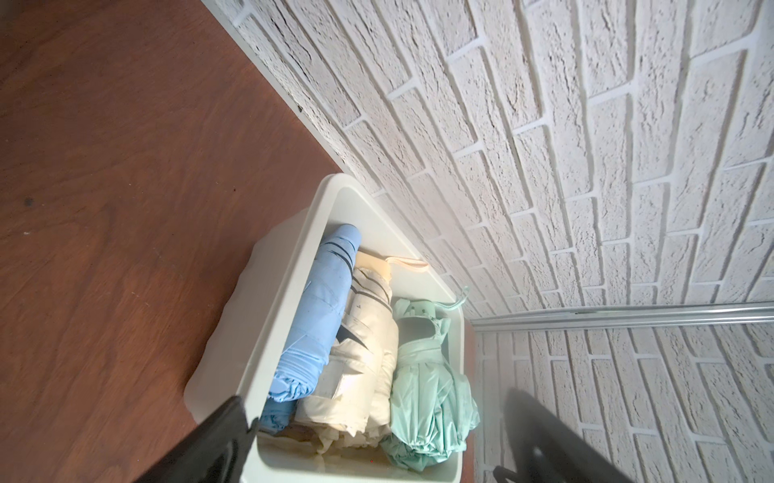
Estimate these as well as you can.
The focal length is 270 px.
[request] The mint umbrella at <427, 397> sideways from the fingers: how far, in cm? Answer in JSON. Use signs: + is right.
[reply] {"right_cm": 5.1}
[request] how far ahead along the gripper direction is the folded blue umbrella at <319, 318>
Answer in cm. Answer in JSON.
[reply] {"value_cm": 9.2}
[request] Guess how far the mint umbrella at <427, 397> is from the lens. Answer in cm. Answer in JSON.
[reply] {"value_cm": 29.9}
[request] What side-to-side motion aligns the claw with the folded blue umbrella at <319, 318>, in cm? Answer in JSON. Positive means right.
[reply] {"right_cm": -4.5}
